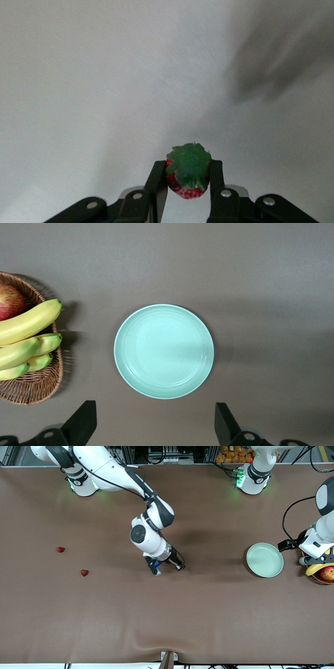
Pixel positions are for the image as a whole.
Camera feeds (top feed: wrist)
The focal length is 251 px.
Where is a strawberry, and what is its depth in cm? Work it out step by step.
Position in the image: (187, 179)
Edge pixels: (188, 143), (188, 198)
Size in the image = 198 - 143 = 55 px
True size ≈ 3.3 cm
Distance from the camera = focal length × true size / size in the image = 251 × 3.3 / 55 = 15.1 cm
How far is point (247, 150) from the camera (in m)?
0.229
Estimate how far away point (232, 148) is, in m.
0.232
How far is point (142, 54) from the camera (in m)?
0.213
